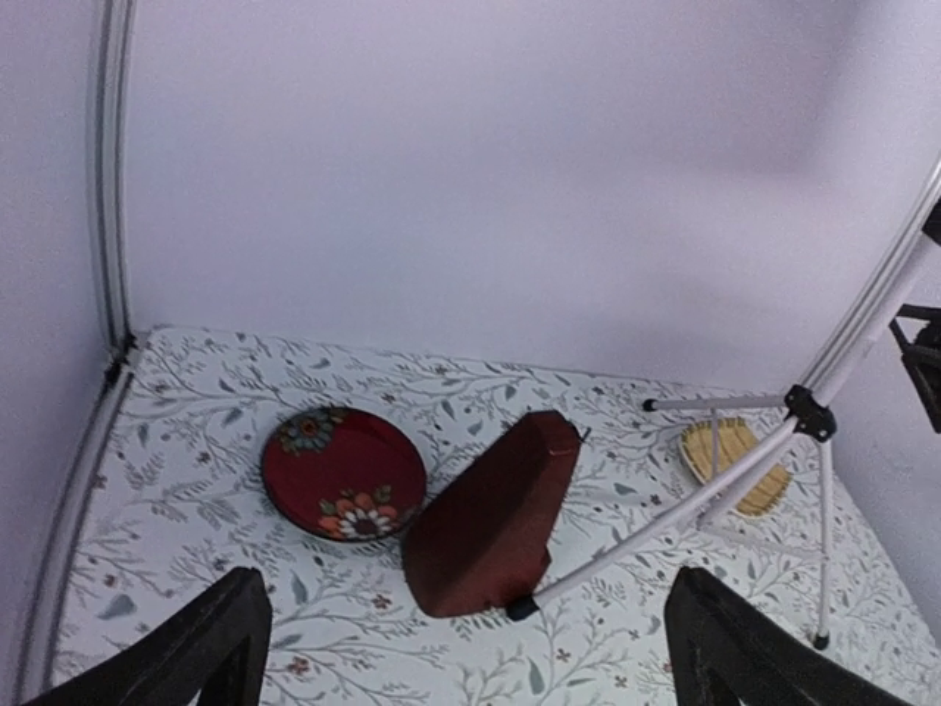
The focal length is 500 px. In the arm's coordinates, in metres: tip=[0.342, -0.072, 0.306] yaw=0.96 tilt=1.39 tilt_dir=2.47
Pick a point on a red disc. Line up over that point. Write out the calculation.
Red disc: pixel (341, 471)
Going straight down, the gripper lands: below the image
Error right in the image ≈ -0.027 m
Error up in the image ≈ 0.257 m
Image right, in the arm's axes = (cos(yaw), sin(yaw)) = (cos(0.96), sin(0.96)) = (0.574, 0.819)
Image up, in the arm's axes = (-sin(yaw), cos(yaw)) = (-0.819, 0.574)
Move = error right × image right + error up × image up = -0.027 × (0.574, 0.819) + 0.257 × (-0.819, 0.574) = (-0.226, 0.125) m
Goal = tip + move = (0.342, -0.072) + (-0.226, 0.125) = (0.116, 0.053) m
Distance to move = √((-0.226)² + 0.125²) = 0.258 m
Lined up before the move (within 0.02 m)? 0.258 ≥ 0.02, so no
